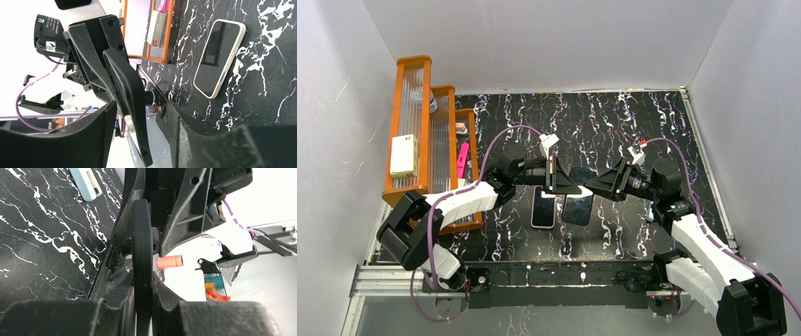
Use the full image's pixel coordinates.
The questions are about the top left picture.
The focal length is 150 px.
(1) Determine how far the end effector tips are from the phone @ <217, 52>. In millimetres, please.
Solution: 222
